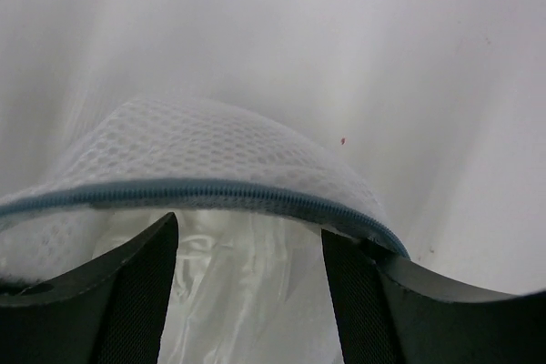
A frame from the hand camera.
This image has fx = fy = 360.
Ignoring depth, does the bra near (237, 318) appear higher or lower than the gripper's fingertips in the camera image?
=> lower
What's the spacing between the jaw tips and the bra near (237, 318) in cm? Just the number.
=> 8.6
